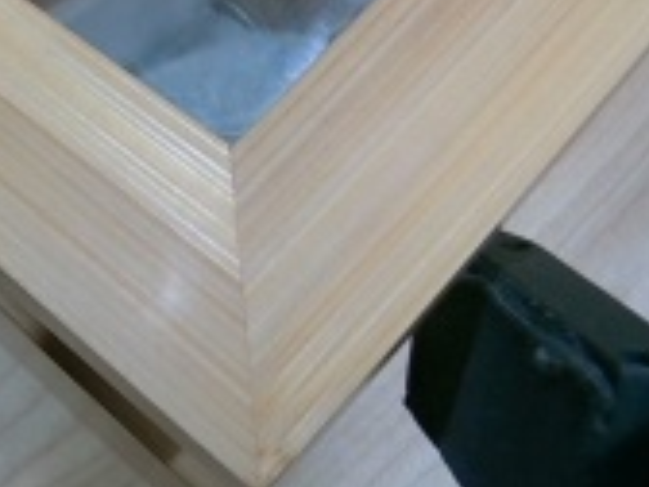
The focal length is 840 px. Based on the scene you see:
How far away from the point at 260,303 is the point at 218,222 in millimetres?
10

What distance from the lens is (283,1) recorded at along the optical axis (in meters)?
0.150

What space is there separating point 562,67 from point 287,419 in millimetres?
50

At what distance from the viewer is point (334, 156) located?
0.310 ft

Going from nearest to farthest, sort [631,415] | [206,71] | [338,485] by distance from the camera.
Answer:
[631,415], [206,71], [338,485]

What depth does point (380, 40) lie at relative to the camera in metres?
0.100

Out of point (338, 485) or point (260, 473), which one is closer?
point (260, 473)

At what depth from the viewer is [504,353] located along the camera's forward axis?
94 mm

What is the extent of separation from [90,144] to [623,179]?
16.1 centimetres

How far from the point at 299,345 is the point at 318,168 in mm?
20

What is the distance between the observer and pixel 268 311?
0.290 feet

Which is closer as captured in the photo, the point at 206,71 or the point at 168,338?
the point at 168,338

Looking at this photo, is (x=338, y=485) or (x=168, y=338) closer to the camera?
(x=168, y=338)

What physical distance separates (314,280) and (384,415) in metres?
0.107

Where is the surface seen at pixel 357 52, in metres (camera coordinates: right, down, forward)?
(0.003, -0.021, 0.099)

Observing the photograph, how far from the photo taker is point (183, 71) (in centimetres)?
14.2

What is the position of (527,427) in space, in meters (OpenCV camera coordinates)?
(0.020, 0.019, 0.091)

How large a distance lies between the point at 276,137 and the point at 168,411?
0.032 meters

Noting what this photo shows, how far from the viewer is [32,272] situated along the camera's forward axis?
8.6 cm

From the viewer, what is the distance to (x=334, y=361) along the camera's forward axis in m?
0.087

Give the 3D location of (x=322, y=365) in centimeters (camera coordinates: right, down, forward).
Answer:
(0.0, 1.2, 8.7)

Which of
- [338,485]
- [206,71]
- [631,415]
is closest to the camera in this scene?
[631,415]

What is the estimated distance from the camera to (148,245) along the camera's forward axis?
0.291ft
